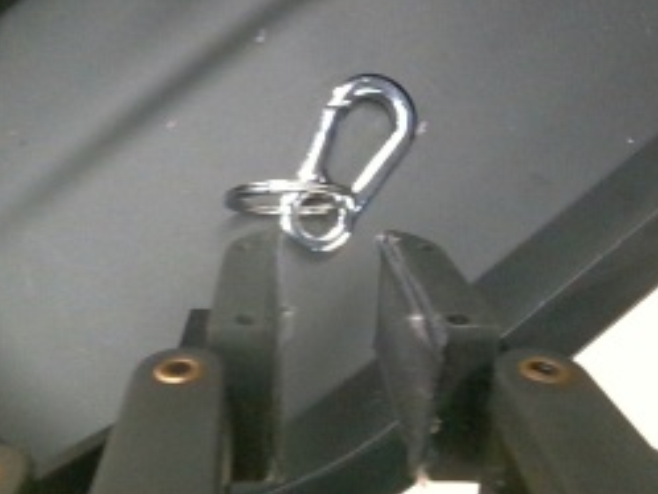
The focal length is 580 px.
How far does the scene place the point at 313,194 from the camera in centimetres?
14.8

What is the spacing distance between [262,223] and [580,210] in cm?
8.5

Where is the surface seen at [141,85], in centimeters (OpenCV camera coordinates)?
(-4.8, -4.2, 14.4)

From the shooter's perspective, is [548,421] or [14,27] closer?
[548,421]

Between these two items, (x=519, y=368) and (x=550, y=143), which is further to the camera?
(x=550, y=143)

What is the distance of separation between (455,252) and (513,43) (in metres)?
0.060

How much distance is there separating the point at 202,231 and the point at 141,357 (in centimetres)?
3.5

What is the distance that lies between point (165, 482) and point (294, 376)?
9.3 centimetres

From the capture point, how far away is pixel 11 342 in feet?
0.443

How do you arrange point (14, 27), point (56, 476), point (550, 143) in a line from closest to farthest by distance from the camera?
point (56, 476)
point (14, 27)
point (550, 143)

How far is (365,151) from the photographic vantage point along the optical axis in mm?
152

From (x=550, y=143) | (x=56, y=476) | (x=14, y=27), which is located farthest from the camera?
(x=550, y=143)

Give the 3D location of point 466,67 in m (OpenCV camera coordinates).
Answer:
(0.036, -0.048, 0.158)

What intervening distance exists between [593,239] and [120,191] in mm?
125

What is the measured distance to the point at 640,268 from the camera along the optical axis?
15.0 cm

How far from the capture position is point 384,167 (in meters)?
0.152

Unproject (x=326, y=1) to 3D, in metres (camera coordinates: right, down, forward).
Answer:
(-0.001, -0.065, 0.152)

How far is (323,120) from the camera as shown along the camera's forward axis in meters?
0.150

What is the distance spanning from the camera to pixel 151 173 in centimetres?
14.3

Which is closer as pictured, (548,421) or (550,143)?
(548,421)

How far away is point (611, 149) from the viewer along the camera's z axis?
0.163 m

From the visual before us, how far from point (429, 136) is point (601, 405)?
0.099m

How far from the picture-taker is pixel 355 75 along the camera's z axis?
0.500 feet
